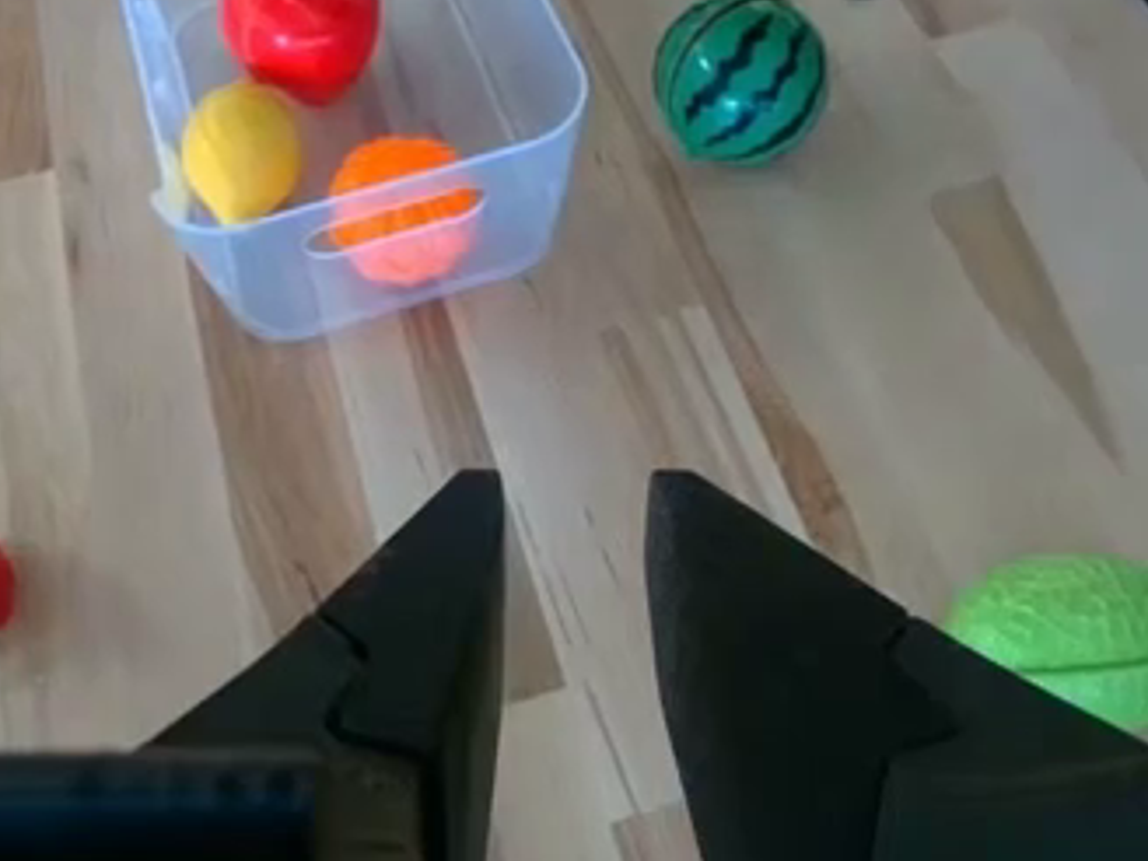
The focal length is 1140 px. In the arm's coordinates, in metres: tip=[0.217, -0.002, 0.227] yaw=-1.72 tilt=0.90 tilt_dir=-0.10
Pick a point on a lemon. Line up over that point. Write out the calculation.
Lemon: pixel (239, 141)
Going straight down, the gripper lands at: (584, 858)
Gap right in the picture ≈ -0.109 m
Gap up in the picture ≈ 0.218 m
Picture right, in the arm's axes = (cos(yaw), sin(yaw)) = (cos(-1.72), sin(-1.72)) = (-0.149, -0.989)
Picture up, in the arm's axes = (-sin(yaw), cos(yaw)) = (0.989, -0.149)
Move = gap right × picture right + gap up × picture up = -0.109 × (-0.149, -0.989) + 0.218 × (0.989, -0.149) = (0.232, 0.075) m
New position = tip + move = (0.217, -0.002) + (0.232, 0.075) = (0.449, 0.073) m
Distance to move = √(0.232² + 0.075²) = 0.244 m
Lined up to begin with (within 0.02 m)? 0.244 ≥ 0.02, so no
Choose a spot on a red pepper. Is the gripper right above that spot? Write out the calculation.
Red pepper: pixel (299, 8)
Going straight down, the gripper lands at: (584, 858)
Gap right in the picture ≈ -0.091 m
Gap up in the picture ≈ 0.271 m
Picture right, in the arm's axes = (cos(yaw), sin(yaw)) = (cos(-1.72), sin(-1.72)) = (-0.149, -0.989)
Picture up, in the arm's axes = (-sin(yaw), cos(yaw)) = (0.989, -0.149)
Move = gap right × picture right + gap up × picture up = -0.091 × (-0.149, -0.989) + 0.271 × (0.989, -0.149) = (0.282, 0.050) m
New position = tip + move = (0.217, -0.002) + (0.282, 0.050) = (0.499, 0.048) m
Distance to move = √(0.282² + 0.050²) = 0.286 m
Lined up (within 0.02 m)? 0.286 ≥ 0.02, so no
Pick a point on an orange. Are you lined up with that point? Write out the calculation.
Orange: pixel (407, 239)
Going straight down, the gripper lands at: (584, 858)
Gap right in the picture ≈ -0.049 m
Gap up in the picture ≈ 0.172 m
Picture right, in the arm's axes = (cos(yaw), sin(yaw)) = (cos(-1.72), sin(-1.72)) = (-0.149, -0.989)
Picture up, in the arm's axes = (-sin(yaw), cos(yaw)) = (0.989, -0.149)
Move = gap right × picture right + gap up × picture up = -0.049 × (-0.149, -0.989) + 0.172 × (0.989, -0.149) = (0.177, 0.023) m
New position = tip + move = (0.217, -0.002) + (0.177, 0.023) = (0.394, 0.021) m
Distance to move = √(0.177² + 0.023²) = 0.178 m
Lined up (within 0.02 m)? 0.178 ≥ 0.02, so no
